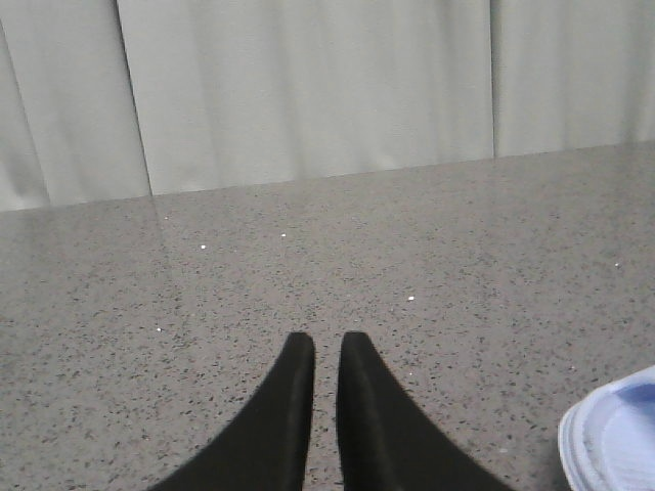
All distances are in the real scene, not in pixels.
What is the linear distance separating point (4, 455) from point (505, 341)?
254 millimetres

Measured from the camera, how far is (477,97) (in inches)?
24.57

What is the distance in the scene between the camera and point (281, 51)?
586 millimetres

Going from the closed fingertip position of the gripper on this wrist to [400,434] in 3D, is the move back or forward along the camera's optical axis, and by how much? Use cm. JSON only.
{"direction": "back", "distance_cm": 4.2}

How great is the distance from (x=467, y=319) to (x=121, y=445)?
0.197 m

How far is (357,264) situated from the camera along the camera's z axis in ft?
1.274

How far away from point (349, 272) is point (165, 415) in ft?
0.557

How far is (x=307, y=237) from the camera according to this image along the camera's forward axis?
17.64 inches

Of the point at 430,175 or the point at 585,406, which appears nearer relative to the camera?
the point at 585,406

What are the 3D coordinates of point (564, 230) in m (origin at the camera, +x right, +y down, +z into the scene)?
(0.192, 0.005, 0.413)

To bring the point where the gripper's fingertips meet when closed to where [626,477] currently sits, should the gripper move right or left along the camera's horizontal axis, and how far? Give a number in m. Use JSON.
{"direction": "right", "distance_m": 0.100}

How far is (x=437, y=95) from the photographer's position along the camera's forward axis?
62.2 centimetres

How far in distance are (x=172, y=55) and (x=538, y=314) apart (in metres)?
0.464

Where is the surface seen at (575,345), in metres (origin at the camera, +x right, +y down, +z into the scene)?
(0.133, 0.064, 0.273)

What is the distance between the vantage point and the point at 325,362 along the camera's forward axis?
27.7cm

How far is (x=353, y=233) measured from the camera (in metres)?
0.448

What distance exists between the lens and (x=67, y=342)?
320 millimetres

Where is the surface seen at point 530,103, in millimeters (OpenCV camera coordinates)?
(251, -151, 631)

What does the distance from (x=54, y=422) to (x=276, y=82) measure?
44.2 centimetres

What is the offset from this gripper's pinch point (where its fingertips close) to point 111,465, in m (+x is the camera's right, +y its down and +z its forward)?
(-0.094, 0.072, 0.105)

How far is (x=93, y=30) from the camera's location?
1.799 feet

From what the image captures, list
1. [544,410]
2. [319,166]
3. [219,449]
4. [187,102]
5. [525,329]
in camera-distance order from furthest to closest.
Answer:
[319,166] → [187,102] → [525,329] → [544,410] → [219,449]

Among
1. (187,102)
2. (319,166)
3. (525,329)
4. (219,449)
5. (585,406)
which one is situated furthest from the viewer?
(319,166)

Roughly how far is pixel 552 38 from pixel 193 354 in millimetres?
552

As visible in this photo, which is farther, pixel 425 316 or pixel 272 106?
pixel 272 106

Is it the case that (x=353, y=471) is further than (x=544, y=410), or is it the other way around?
(x=544, y=410)

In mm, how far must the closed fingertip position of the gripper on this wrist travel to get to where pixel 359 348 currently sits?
17
